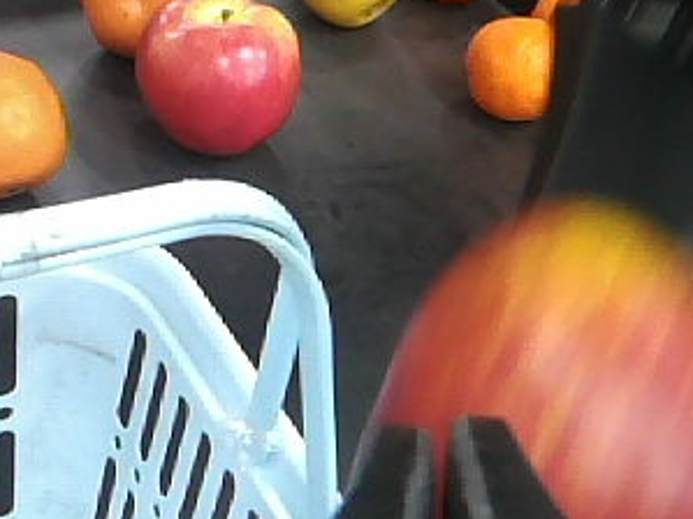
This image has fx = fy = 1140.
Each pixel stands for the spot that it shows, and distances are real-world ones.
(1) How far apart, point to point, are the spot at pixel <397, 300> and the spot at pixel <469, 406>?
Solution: Approximately 45.7 centimeters
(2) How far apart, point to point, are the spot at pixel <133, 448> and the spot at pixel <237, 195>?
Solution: Approximately 18.2 centimeters
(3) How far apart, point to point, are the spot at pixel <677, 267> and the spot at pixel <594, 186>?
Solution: Approximately 3.7 centimeters
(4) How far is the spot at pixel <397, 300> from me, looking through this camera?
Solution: Approximately 62.7 centimeters
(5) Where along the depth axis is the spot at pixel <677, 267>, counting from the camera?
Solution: Approximately 18.4 centimeters
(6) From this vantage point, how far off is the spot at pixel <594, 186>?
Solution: Approximately 21.7 centimeters
